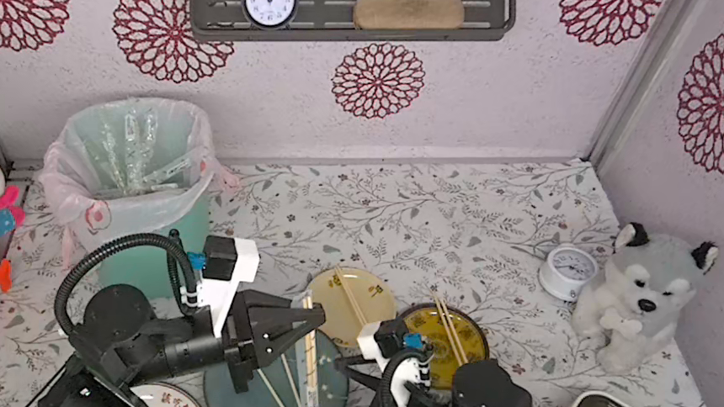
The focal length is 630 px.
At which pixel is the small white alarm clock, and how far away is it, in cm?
(566, 272), 102.9 cm
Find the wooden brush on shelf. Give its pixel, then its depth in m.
(372, 11), 0.925 m
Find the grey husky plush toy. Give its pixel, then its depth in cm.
(630, 311), 86.2 cm
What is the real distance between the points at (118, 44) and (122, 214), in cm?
38.9
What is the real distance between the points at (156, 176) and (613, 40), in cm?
81.5
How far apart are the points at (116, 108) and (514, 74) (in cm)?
70.8
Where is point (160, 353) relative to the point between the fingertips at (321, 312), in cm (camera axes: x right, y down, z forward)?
-15.4, 3.3, -3.8
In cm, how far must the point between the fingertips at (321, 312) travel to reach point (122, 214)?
33.7
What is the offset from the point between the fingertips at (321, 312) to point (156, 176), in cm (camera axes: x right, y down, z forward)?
-22.1, -15.9, 30.6
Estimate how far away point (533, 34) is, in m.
1.072
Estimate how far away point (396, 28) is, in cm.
91.9
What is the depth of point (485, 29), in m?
0.956
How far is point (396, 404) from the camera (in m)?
0.650
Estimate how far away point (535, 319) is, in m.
1.020
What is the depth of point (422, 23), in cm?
91.7
